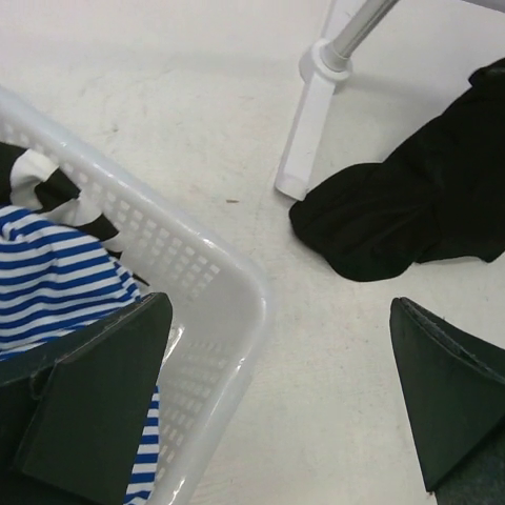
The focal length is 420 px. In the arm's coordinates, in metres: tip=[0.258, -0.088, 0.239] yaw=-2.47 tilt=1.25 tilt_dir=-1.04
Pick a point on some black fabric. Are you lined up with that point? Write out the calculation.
Black fabric: pixel (428, 204)
Going straight down, the gripper lands at: (189, 354)
Error right in the image ≈ 0.250 m
Error up in the image ≈ 0.179 m
Image right, in the arm's axes = (cos(yaw), sin(yaw)) = (cos(-2.47), sin(-2.47)) = (-0.783, -0.622)
Image up, in the arm's axes = (-sin(yaw), cos(yaw)) = (0.622, -0.783)
Move = error right × image right + error up × image up = 0.250 × (-0.783, -0.622) + 0.179 × (0.622, -0.783) = (-0.084, -0.296) m
Target = tip + move = (0.258, -0.088) + (-0.084, -0.296) = (0.174, -0.384) m
Distance to move = √((-0.084)² + (-0.296)²) = 0.308 m
Lined up (within 0.02 m)? 0.308 ≥ 0.02, so no
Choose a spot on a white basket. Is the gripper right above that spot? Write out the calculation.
White basket: pixel (218, 291)
Going straight down, the gripper lands at: (189, 354)
Error right in the image ≈ 0.010 m
Error up in the image ≈ 0.041 m
Image right, in the arm's axes = (cos(yaw), sin(yaw)) = (cos(-2.47), sin(-2.47)) = (-0.783, -0.622)
Image up, in the arm's axes = (-sin(yaw), cos(yaw)) = (0.622, -0.783)
Move = error right × image right + error up × image up = 0.010 × (-0.783, -0.622) + 0.041 × (0.622, -0.783) = (0.018, -0.038) m
Target = tip + move = (0.258, -0.088) + (0.018, -0.038) = (0.276, -0.126) m
Distance to move = √(0.018² + (-0.038)²) = 0.042 m
Lined up (within 0.02 m)? 0.042 ≥ 0.02, so no
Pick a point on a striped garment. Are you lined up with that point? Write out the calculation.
Striped garment: pixel (38, 279)
Going straight down, the gripper lands at: (189, 354)
Error right in the image ≈ -0.100 m
Error up in the image ≈ 0.031 m
Image right, in the arm's axes = (cos(yaw), sin(yaw)) = (cos(-2.47), sin(-2.47)) = (-0.783, -0.622)
Image up, in the arm's axes = (-sin(yaw), cos(yaw)) = (0.622, -0.783)
Move = error right × image right + error up × image up = -0.100 × (-0.783, -0.622) + 0.031 × (0.622, -0.783) = (0.098, 0.038) m
Target = tip + move = (0.258, -0.088) + (0.098, 0.038) = (0.356, -0.050) m
Distance to move = √(0.098² + 0.038²) = 0.105 m
Lined up (within 0.02 m)? 0.105 ≥ 0.02, so no
